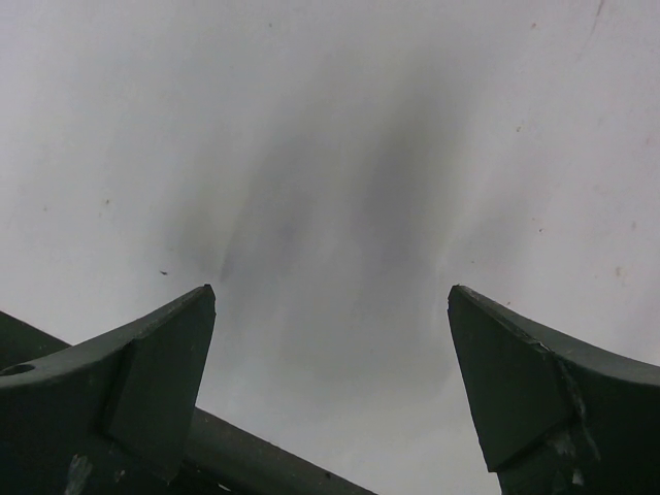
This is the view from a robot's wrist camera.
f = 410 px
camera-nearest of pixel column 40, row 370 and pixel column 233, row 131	pixel column 40, row 370
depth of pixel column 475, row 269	16.8 cm
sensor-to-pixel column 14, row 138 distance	15.1 cm
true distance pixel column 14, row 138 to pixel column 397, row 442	19.5 cm
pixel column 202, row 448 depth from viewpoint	17.0 cm
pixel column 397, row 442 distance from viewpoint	17.2 cm
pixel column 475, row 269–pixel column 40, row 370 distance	14.8 cm
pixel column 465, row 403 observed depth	17.3 cm
